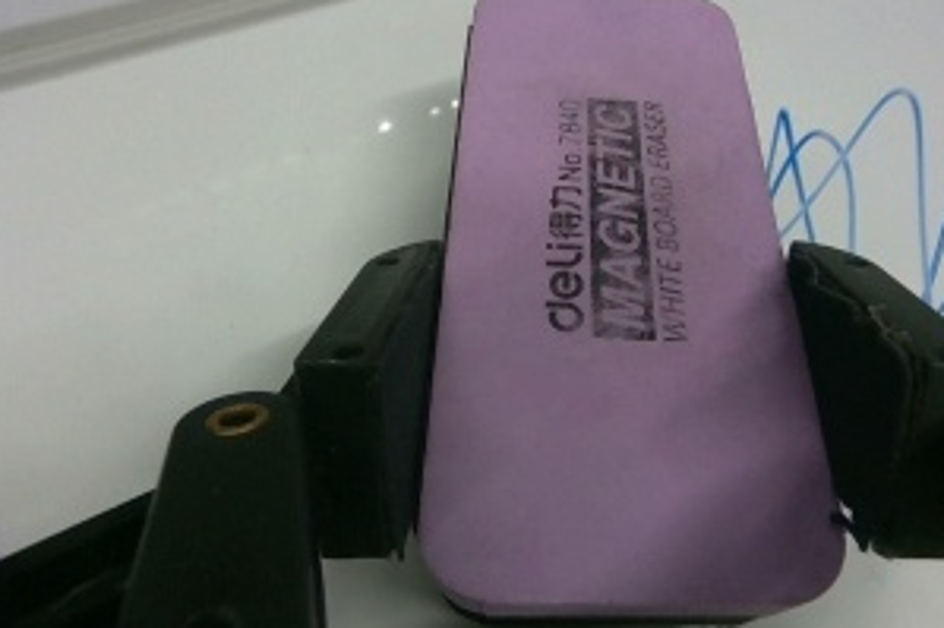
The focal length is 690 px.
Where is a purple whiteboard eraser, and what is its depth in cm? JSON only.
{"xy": [629, 500], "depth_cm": 7.7}
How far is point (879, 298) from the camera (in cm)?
8.0
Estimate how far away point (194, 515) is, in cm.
5.4
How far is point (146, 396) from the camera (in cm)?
11.6
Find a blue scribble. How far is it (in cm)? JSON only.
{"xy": [787, 178], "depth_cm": 16.3}
